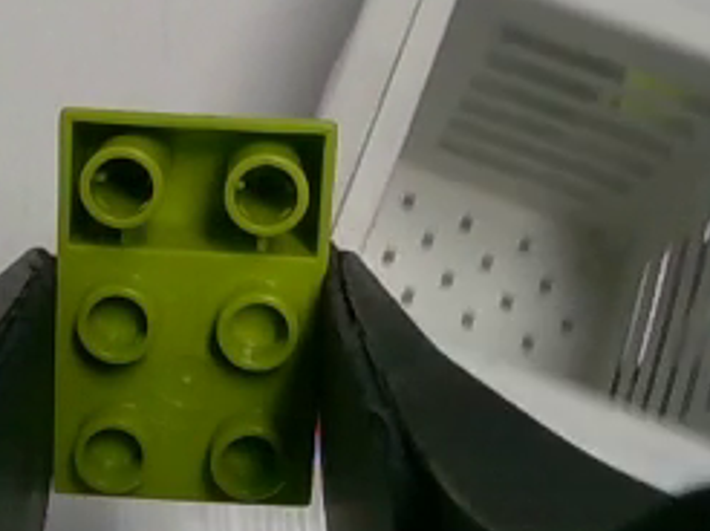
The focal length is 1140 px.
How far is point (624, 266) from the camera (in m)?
0.31
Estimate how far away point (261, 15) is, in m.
0.37
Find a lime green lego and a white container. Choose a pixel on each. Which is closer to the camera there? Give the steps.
Lime green lego: at (191, 214), depth ≈ 14.3 cm
White container: at (616, 93), depth ≈ 25.0 cm
Compare the depths: 14.3 < 25.0
Answer: lime green lego
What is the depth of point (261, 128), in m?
0.14
